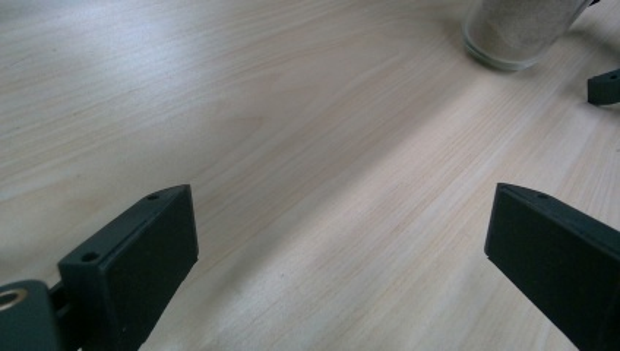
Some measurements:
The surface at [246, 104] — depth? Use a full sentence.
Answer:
The surface at [246, 104] is at a depth of 15 cm.
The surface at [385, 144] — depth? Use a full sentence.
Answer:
The surface at [385, 144] is at a depth of 15 cm.
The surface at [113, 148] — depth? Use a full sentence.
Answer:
The surface at [113, 148] is at a depth of 13 cm.
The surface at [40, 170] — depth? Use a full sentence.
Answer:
The surface at [40, 170] is at a depth of 12 cm.
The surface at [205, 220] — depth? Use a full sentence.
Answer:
The surface at [205, 220] is at a depth of 11 cm.
